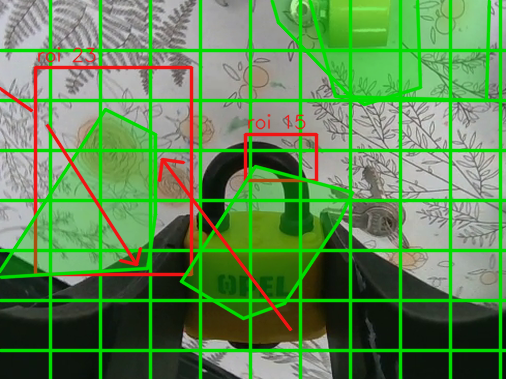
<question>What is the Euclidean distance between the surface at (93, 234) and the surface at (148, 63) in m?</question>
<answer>0.121</answer>
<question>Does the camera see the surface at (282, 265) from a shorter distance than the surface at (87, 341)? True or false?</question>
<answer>False.</answer>
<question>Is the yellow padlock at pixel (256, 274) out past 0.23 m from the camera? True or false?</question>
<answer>False.</answer>
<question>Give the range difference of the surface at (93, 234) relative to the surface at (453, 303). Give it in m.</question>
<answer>0.193</answer>
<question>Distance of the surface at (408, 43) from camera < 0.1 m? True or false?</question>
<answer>False.</answer>
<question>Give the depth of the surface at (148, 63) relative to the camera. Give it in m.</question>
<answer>0.209</answer>
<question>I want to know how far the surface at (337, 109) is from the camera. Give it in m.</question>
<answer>0.202</answer>
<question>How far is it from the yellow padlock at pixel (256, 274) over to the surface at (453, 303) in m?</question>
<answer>0.058</answer>
